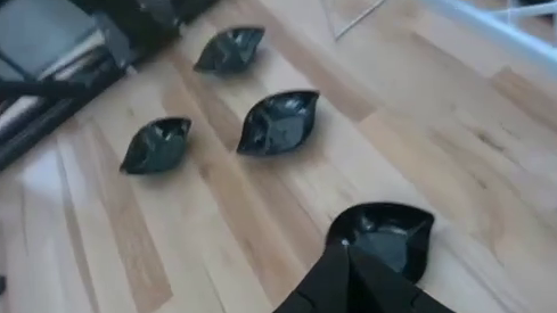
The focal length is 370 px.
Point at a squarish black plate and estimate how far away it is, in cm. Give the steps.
Position in the image: (385, 228)
Edges: (343, 213), (428, 250)
Apparent size = √((428 - 343)² + (250 - 213)²) = 93 px
Physical size ≈ 8.1 cm
Depth = focal length · physical size / apparent size = 370 · 8.1 / 93 = 32.2 cm
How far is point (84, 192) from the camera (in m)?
0.501
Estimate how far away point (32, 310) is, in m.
0.444
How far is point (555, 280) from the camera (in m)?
0.284
